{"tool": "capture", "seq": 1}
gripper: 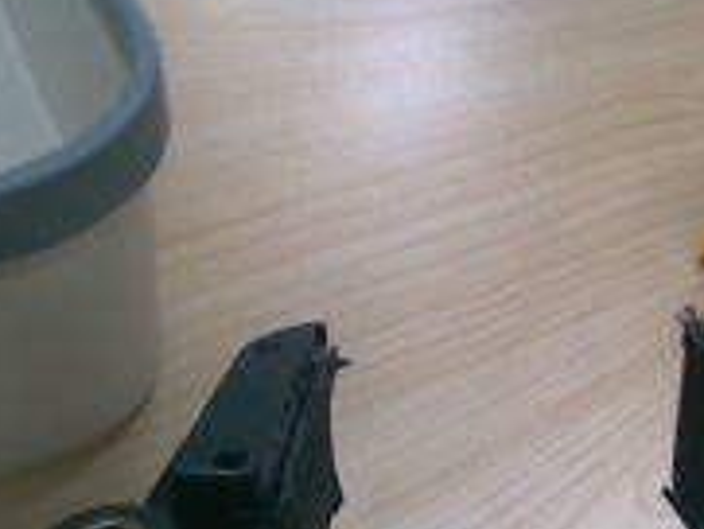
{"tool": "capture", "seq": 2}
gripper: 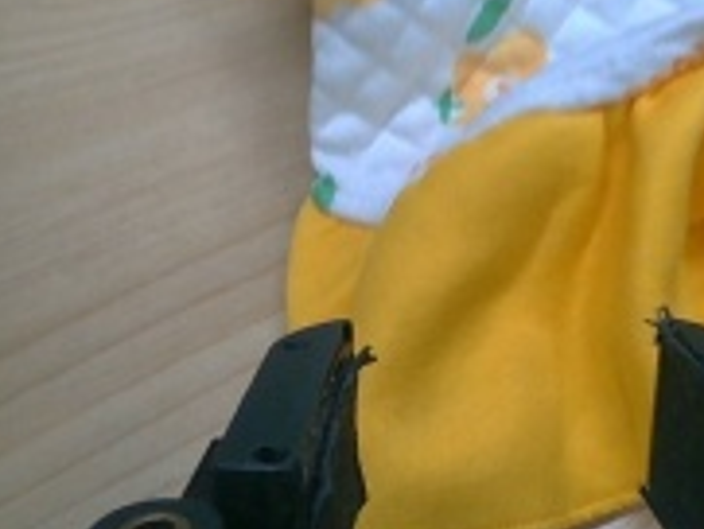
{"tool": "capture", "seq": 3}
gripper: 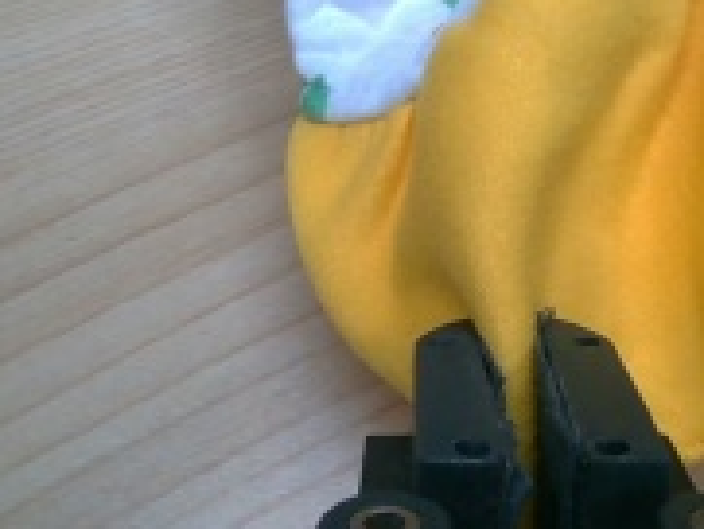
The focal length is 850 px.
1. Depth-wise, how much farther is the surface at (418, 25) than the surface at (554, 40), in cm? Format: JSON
{"estimate_cm": 3.9}
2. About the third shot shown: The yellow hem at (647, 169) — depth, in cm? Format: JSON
{"estimate_cm": 10.9}
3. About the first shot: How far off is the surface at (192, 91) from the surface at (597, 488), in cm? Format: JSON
{"estimate_cm": 19.2}
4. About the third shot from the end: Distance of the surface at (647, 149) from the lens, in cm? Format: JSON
{"estimate_cm": 30.3}
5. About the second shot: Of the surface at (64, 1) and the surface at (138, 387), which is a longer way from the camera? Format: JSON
{"estimate": "surface at (64, 1)"}
